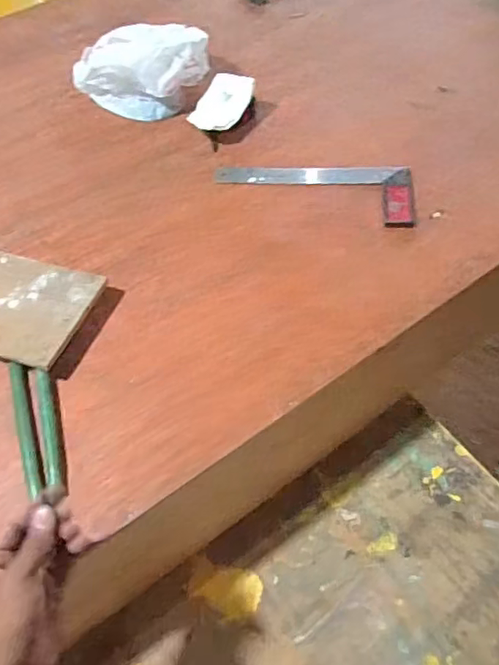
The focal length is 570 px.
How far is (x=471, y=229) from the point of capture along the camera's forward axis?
0.767 m

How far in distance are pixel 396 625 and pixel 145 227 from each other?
2.084ft

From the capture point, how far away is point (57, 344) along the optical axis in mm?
711

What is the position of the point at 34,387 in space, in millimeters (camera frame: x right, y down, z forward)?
(-255, 63, 700)

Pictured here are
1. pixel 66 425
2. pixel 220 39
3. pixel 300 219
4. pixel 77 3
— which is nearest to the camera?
pixel 66 425

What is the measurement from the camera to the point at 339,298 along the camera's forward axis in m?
0.735

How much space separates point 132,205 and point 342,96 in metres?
0.435

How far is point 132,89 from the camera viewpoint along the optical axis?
3.377 ft

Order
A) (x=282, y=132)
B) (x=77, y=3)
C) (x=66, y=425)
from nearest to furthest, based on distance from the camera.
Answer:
(x=66, y=425) < (x=282, y=132) < (x=77, y=3)

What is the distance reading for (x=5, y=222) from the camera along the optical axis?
0.900 metres

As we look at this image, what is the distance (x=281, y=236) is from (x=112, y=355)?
0.286 metres

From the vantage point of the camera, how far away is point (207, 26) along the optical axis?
46.67 inches

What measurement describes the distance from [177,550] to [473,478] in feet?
1.351

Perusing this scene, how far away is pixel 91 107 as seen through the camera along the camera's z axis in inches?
42.62

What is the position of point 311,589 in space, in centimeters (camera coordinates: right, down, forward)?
(7.9, 32.2, 73.8)

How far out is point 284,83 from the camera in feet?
3.476

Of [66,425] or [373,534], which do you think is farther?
[373,534]

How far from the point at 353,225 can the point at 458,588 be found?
0.493m

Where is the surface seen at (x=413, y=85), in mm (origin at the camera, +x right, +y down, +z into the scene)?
(305, -461, 1014)

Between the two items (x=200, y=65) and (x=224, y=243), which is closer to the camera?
(x=224, y=243)

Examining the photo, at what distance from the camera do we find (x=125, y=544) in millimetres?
701

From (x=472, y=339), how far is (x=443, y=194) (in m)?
1.198
